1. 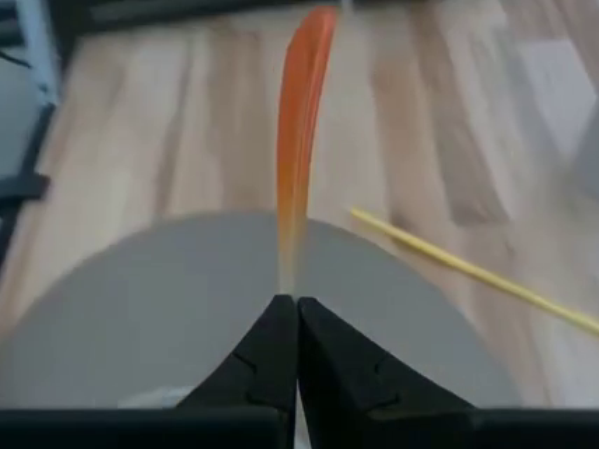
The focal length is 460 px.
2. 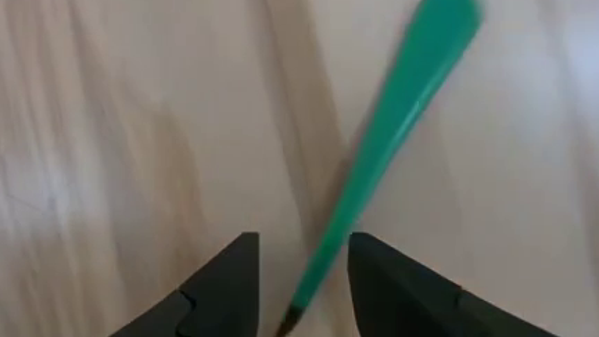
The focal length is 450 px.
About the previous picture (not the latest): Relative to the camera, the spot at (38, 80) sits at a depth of 45 cm.
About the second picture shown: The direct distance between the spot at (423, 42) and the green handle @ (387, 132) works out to 3 cm.
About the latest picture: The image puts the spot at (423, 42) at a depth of 13 cm.
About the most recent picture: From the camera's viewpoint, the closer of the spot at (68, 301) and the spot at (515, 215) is the spot at (68, 301).
